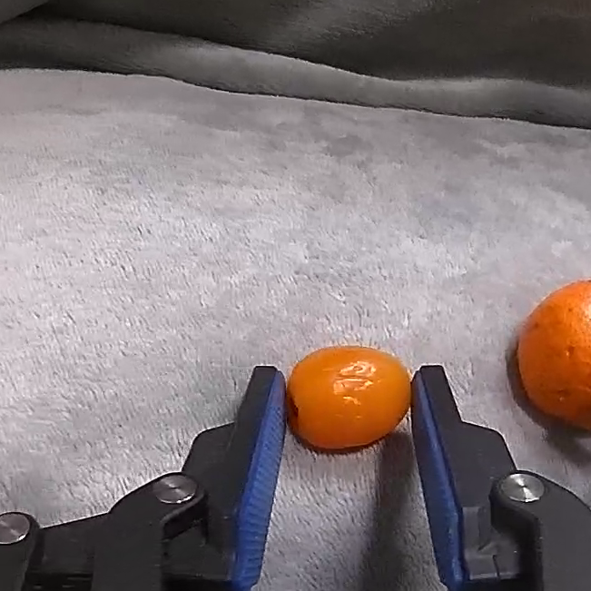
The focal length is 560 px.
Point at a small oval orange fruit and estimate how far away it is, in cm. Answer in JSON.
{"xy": [349, 399], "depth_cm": 11.6}
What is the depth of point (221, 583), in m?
0.065
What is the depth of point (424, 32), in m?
0.212
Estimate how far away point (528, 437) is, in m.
0.139
